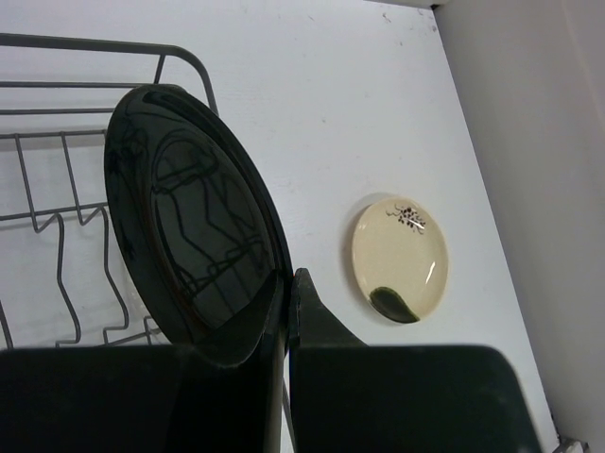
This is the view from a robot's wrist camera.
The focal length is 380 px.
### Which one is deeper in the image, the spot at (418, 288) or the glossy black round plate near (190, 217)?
The spot at (418, 288)

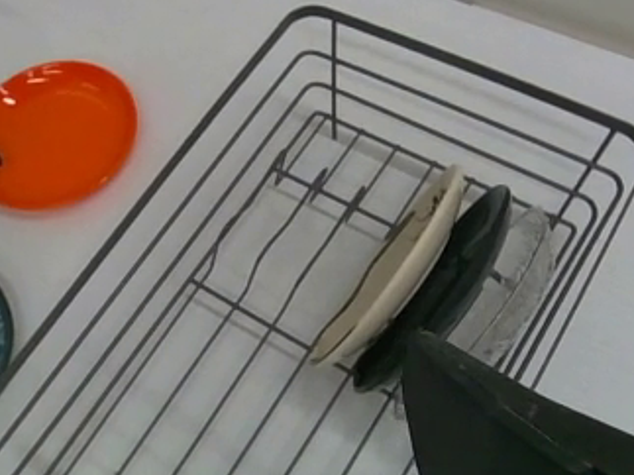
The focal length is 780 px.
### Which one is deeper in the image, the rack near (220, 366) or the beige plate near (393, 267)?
The rack

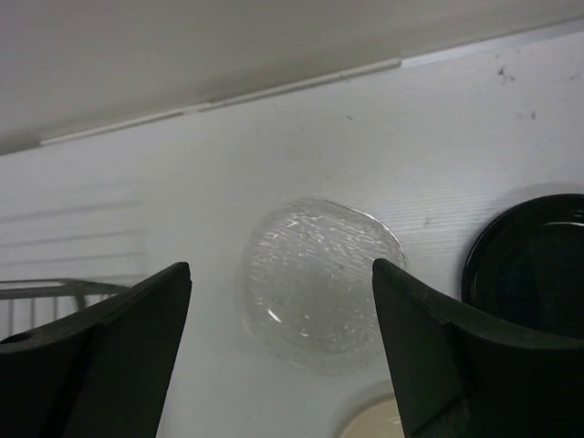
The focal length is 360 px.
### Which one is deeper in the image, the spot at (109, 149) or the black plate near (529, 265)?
The spot at (109, 149)

